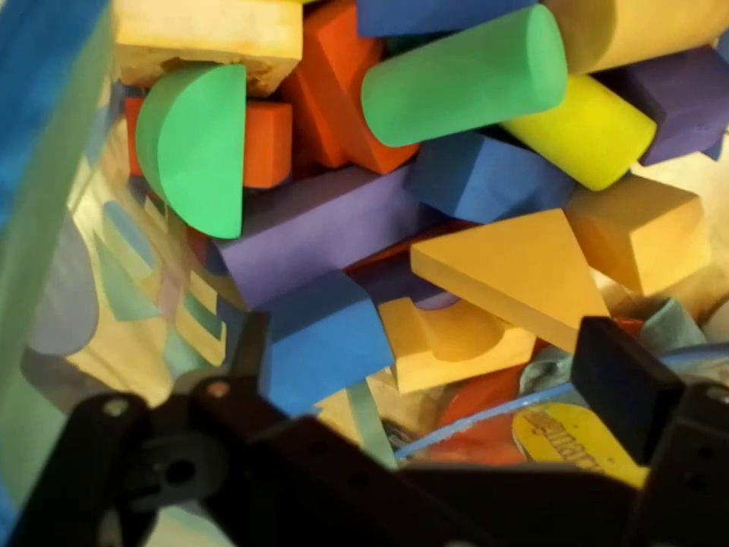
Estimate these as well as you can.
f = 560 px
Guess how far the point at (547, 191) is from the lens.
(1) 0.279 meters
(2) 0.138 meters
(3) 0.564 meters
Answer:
1
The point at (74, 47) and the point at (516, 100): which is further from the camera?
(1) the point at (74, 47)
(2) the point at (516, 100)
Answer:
2
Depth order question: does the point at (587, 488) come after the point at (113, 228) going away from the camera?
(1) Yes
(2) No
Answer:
2
